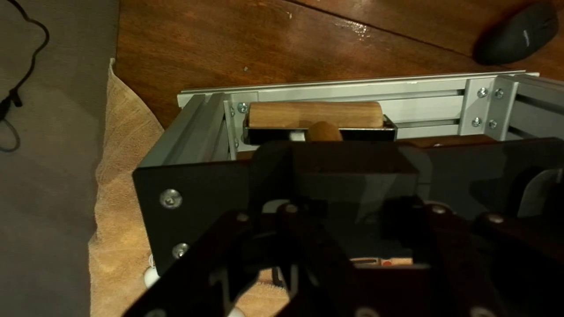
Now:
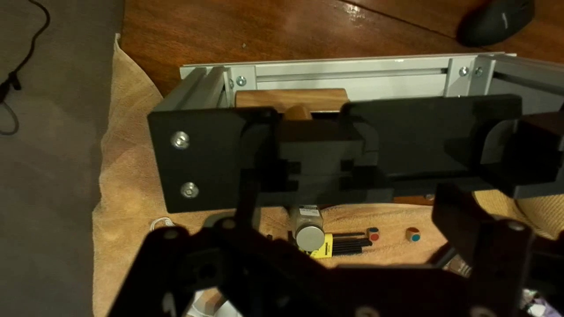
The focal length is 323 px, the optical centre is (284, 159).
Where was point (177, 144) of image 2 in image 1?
[167, 203]
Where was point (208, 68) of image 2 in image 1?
[207, 95]
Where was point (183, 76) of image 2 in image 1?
[181, 105]
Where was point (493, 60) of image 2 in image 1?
[516, 83]
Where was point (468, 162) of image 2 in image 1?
[502, 213]
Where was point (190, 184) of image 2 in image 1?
[183, 245]
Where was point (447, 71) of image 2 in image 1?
[463, 92]
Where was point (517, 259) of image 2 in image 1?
on the gripper
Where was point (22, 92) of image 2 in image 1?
[23, 108]
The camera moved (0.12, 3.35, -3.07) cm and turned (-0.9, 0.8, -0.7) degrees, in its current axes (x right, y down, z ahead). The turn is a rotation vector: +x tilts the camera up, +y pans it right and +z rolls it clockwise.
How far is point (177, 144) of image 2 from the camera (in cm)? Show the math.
Same point in image 1: (167, 203)
Lens distortion: small
Without the rotation = (167, 203) rotated by (0.9, -0.8, 0.7) degrees = (162, 197)
Parallax in y = 197 − 144 = 53 px
Pixels from centre = 197 − 159 = 38 px
Depth = (focal length × move down − pixels from centre × move ahead) ÷ parallax = (323 × 3.35 − 38 × (-3.07)) ÷ 53 = (1082.05 − (-116.66)) ÷ 53 = 1198.71 ÷ 53 = 22.6 cm
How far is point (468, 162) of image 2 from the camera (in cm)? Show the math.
Same point in image 1: (502, 213)
Lens distortion: small
Without the rotation = (502, 213) rotated by (0.9, -0.8, 0.7) degrees = (494, 210)
Parallax in y = 210 − 162 = 48 px
Pixels from centre = 210 − 159 = 51 px
Depth = (focal length × move down − pixels from centre × move ahead) ÷ parallax = (323 × 3.35 − 51 × (-3.07)) ÷ 48 = (1082.05 − (-156.57)) ÷ 48 = 1238.62 ÷ 48 = 25.8 cm
